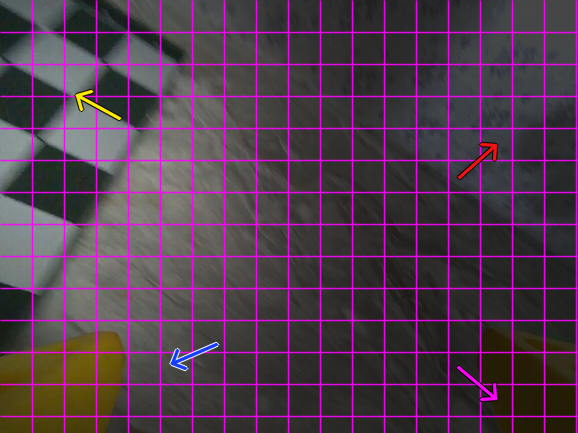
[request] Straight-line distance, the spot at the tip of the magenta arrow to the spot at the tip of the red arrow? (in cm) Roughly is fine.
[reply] 49 centimetres
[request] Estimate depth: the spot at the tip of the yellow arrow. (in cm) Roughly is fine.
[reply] 22 centimetres
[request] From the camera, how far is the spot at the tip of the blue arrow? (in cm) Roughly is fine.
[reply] 22 centimetres
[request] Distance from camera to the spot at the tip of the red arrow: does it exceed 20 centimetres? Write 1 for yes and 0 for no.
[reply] 1
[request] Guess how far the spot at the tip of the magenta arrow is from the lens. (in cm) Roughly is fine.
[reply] 9 centimetres
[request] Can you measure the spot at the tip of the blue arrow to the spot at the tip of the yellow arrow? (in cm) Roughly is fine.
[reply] 18 centimetres
